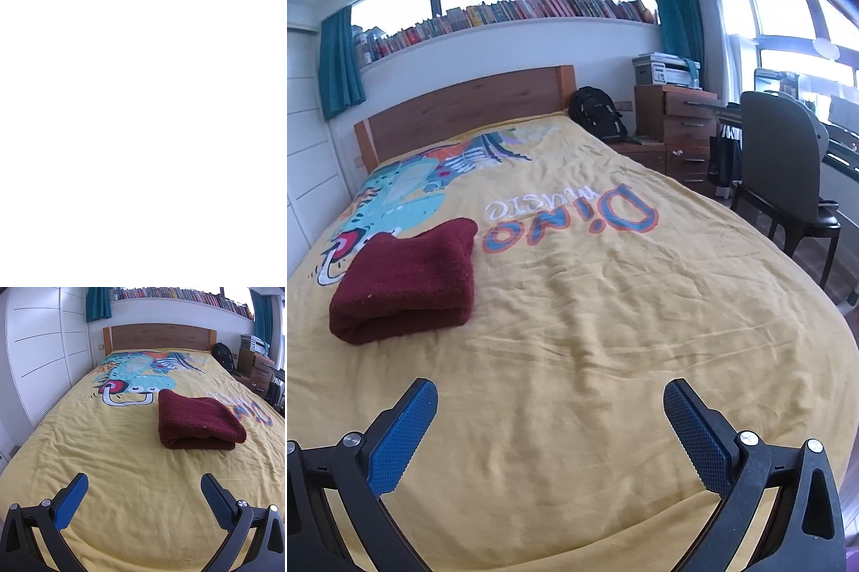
depth check: the bedspread near (602, 308) vs point (739, 143), which is farther
I'd go with point (739, 143).

i need the depth for the black backpack near (597, 114)
Close to 148.7 cm.

I'd like the distance from the camera to point (538, 321).
Roughly 33.4 cm.

Is it the case that point (466, 330) is closer to the camera than point (394, 183)?
Yes.

Is point (477, 220) less than 40 cm away from where the picture was taken?
No.

Compare point (587, 266) with point (632, 356): which one is closer to the camera?
Looks like point (632, 356).

